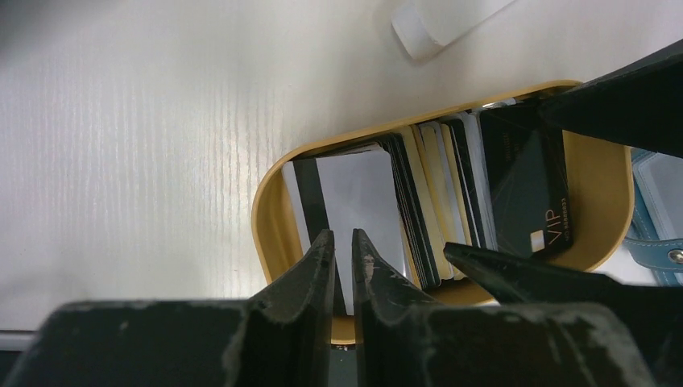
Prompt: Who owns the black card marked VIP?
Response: I can't tell from the photo who owns it.

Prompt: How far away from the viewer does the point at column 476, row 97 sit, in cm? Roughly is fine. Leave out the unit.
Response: 20

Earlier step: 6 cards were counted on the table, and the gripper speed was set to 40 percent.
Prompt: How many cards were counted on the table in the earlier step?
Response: 6 cards

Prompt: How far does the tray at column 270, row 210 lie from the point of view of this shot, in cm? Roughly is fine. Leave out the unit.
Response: 17

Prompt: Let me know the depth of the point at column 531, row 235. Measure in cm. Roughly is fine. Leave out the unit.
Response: 19

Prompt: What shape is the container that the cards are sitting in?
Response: It is a long rectangle with rounded corners.

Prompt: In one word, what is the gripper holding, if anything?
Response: Nothing

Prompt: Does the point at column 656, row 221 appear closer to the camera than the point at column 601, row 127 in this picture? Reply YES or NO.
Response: NO.

